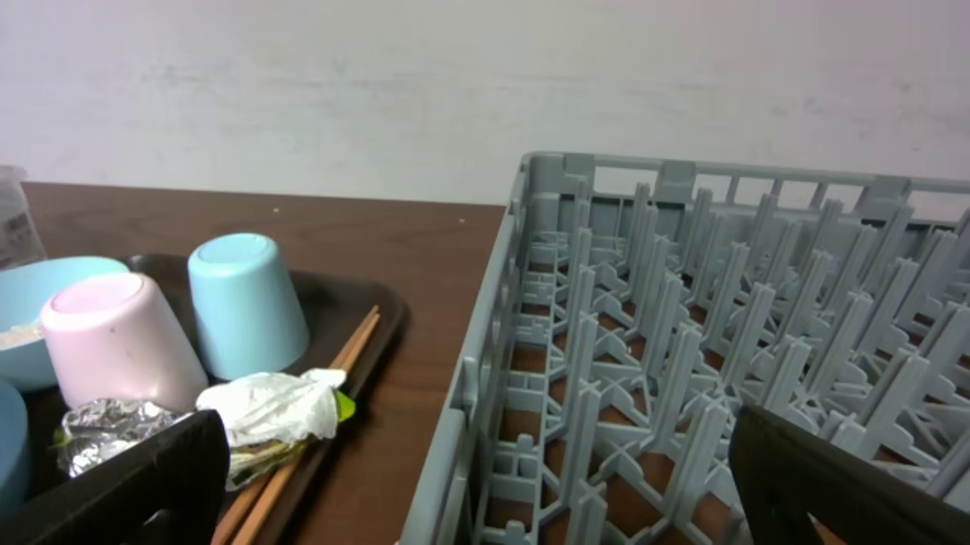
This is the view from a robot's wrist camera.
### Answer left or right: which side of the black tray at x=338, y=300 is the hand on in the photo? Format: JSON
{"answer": "right"}

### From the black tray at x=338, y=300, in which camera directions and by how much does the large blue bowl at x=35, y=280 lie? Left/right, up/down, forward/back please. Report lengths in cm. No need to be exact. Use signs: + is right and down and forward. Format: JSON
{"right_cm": -20, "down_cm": -2, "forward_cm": -7}

